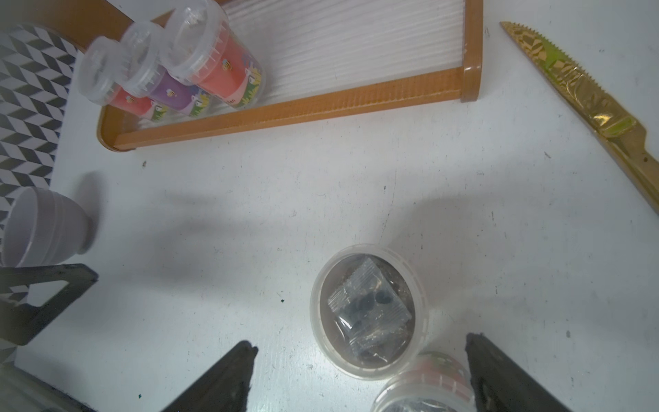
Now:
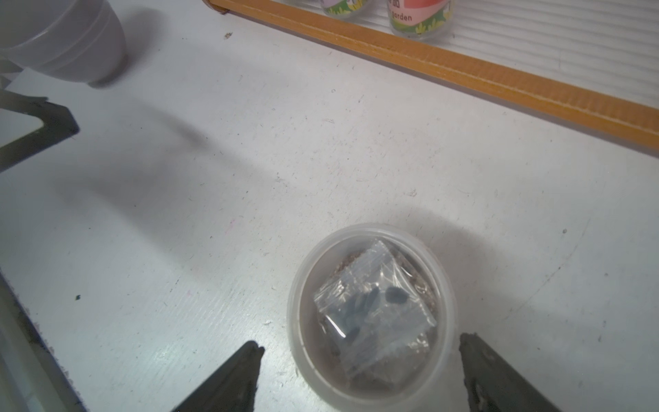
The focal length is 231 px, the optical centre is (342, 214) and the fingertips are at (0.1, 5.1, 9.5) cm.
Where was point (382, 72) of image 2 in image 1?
[245, 137]
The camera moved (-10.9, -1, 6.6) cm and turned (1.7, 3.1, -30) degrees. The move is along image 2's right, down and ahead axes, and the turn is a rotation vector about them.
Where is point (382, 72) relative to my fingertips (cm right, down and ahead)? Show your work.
In image 1: (245, 137)
Lens distortion: small
Corrected for the turn = (245, 137) rotated by (-1.7, -3.1, 30) degrees = (282, 101)
Shift in x = 282 - 382 = -100 px
Pixels from centre = 282 - 342 = -60 px
Depth = (focal length * move right - pixels from centre * move ahead) / shift = (231 * (-10.9) - (-60) * 6.6) / (-100) = (-2517.9 - (-396)) / (-100) = -2121.9 / (-100) = 21.2 cm
Right of the camera ~ 3.7 cm
Down from the camera ~ -12.2 cm
From the fingertips = (right, down, depth) - fingertips = (3.7, -12.2, 21.2) - (0.1, 5.1, 9.5) = (3.6, -17.3, 11.7) cm
Between the fingers? no
